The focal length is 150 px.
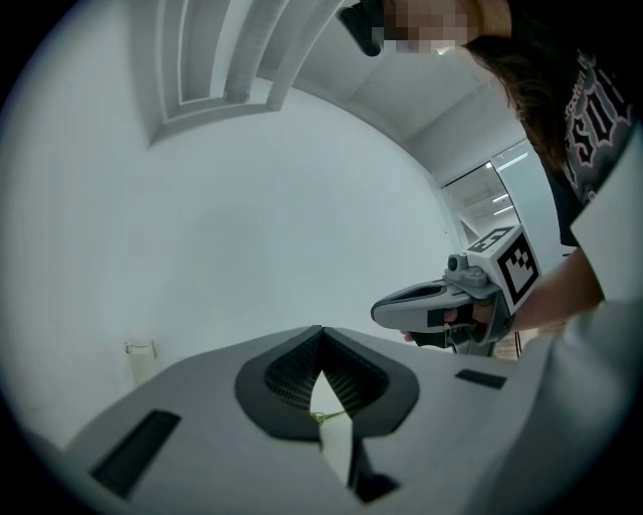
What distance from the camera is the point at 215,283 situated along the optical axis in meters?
0.343

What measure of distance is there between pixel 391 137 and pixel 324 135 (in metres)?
1.732

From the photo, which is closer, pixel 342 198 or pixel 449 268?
pixel 449 268

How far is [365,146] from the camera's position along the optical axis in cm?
93.4

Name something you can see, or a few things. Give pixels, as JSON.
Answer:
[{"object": "thin green stem", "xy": [332, 413]}]

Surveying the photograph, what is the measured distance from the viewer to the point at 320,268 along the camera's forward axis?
1.664ft

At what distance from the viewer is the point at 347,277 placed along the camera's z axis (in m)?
0.552

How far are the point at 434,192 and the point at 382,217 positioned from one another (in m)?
1.522

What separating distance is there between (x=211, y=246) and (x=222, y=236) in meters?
0.041

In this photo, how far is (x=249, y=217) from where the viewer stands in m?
0.428

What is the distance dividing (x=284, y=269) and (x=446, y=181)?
115.81 inches

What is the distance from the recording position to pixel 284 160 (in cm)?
54.2

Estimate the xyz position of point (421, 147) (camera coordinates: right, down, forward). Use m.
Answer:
(1.739, -1.904, 2.043)

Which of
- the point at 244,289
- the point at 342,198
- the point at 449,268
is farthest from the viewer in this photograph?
the point at 342,198

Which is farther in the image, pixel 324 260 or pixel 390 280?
pixel 390 280

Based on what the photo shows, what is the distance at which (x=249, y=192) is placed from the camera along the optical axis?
0.443 metres

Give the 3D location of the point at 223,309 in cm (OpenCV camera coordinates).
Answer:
(-25.4, 13.8, 33.8)

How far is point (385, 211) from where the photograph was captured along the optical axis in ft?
2.631
